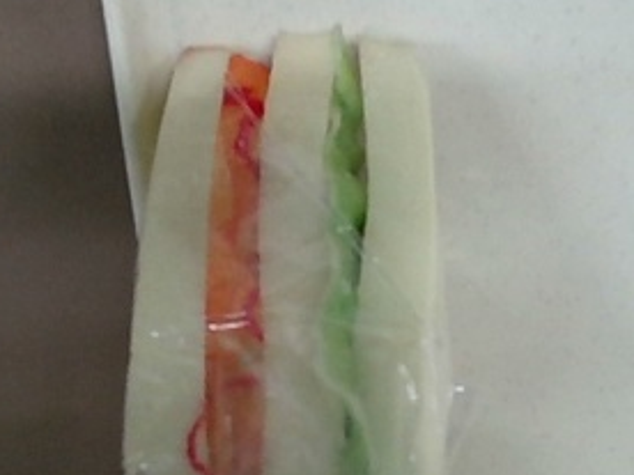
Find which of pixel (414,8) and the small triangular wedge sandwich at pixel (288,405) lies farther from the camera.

Pixel (414,8)

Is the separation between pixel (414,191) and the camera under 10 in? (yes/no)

Yes

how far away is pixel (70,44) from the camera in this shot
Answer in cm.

Roughly 18.7 cm

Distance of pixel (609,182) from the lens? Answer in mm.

Roughly 184 mm

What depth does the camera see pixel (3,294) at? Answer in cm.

Roughly 20.4 cm

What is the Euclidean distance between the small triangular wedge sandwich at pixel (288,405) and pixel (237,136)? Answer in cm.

Roughly 5.7 cm

